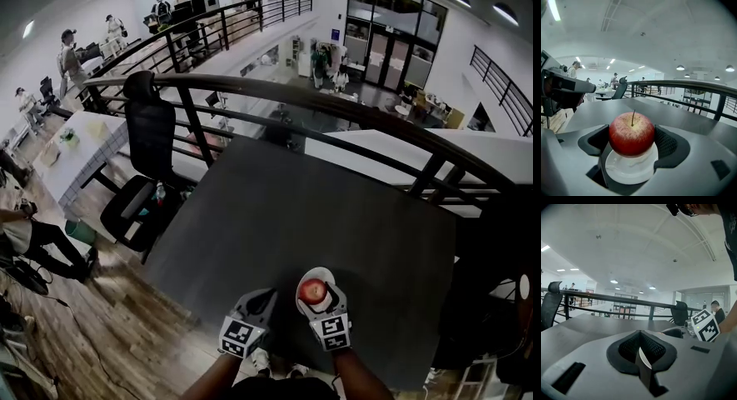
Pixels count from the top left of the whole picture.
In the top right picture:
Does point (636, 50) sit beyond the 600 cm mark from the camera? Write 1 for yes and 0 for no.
0

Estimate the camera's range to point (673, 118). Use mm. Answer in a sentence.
The depth of point (673, 118) is 356 mm.

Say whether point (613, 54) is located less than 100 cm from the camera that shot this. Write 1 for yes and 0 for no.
0

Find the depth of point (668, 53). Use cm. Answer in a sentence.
Looking through the camera, point (668, 53) is about 320.9 cm away.

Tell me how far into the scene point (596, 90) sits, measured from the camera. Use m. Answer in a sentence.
The camera is separated from point (596, 90) by 1.686 m.

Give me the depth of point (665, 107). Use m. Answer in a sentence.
In camera coordinates, point (665, 107) has a depth of 0.540 m.

